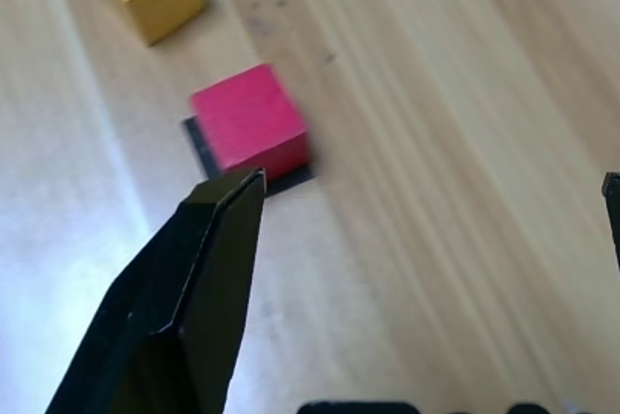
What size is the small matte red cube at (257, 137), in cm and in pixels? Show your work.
Physical span ≈ 5.1 cm
Edge pixels: (230, 78), (276, 178)
Span in pixels = sqrt((276 - 230)^2 + (178 - 78)^2) = 110 px
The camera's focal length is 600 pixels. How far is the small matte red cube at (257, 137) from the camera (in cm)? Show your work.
Depth = focal length * physical span / span in pixels = 600 * 5.1 / 110 = 27.8 cm
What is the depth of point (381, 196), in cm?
29.7
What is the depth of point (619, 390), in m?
0.273
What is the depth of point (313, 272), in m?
0.278
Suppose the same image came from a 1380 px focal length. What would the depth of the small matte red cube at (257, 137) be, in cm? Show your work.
Depth = focal length * physical span / span in pixels = 1380 * 5.1 / 110 = 64.0 cm
